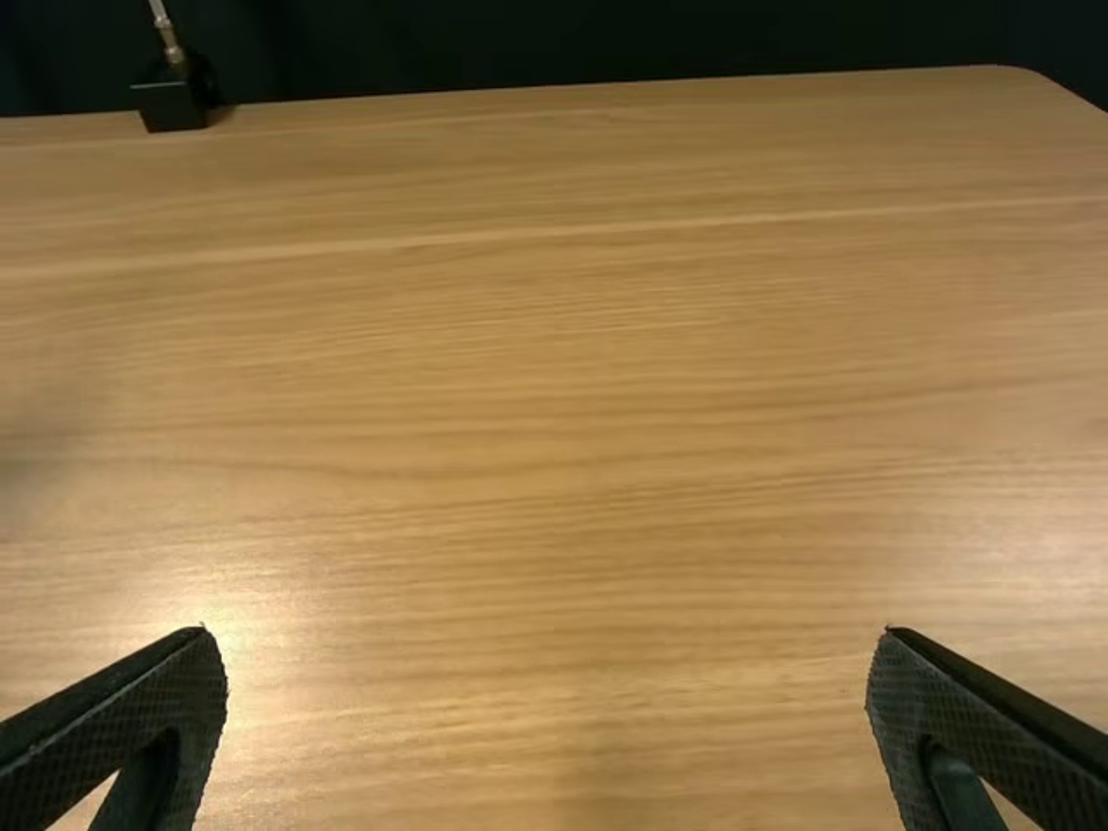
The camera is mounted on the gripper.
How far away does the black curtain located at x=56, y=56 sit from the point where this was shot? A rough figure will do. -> 608 millimeters
